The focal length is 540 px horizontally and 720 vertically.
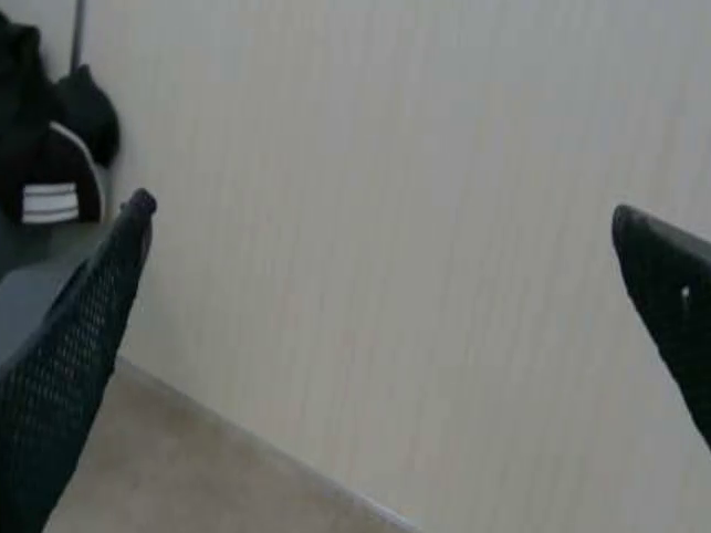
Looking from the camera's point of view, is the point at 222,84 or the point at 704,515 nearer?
the point at 704,515

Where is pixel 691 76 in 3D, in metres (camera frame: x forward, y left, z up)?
(0.689, -0.431, 0.183)

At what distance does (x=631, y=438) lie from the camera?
76.8 cm

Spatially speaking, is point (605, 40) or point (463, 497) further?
point (463, 497)

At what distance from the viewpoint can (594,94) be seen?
729mm

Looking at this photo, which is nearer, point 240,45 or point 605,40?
point 605,40

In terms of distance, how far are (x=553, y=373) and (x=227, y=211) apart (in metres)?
0.562

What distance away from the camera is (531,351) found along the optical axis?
2.621 feet

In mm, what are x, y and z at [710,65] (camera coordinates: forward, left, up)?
(681, -450, 191)

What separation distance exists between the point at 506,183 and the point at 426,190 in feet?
0.387

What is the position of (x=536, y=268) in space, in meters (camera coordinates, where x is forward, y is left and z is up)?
(0.782, -0.259, -0.002)

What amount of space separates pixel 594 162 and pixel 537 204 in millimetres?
85

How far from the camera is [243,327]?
957 millimetres

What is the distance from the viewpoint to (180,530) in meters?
0.764

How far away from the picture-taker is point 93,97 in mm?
961

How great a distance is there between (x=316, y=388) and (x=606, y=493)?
0.454 metres

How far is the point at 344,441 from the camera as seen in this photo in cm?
91.9

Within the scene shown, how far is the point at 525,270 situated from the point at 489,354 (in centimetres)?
11.0

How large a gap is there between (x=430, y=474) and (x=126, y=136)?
2.307 feet

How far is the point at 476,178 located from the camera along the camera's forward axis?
794mm

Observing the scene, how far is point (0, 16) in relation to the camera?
100.0 cm
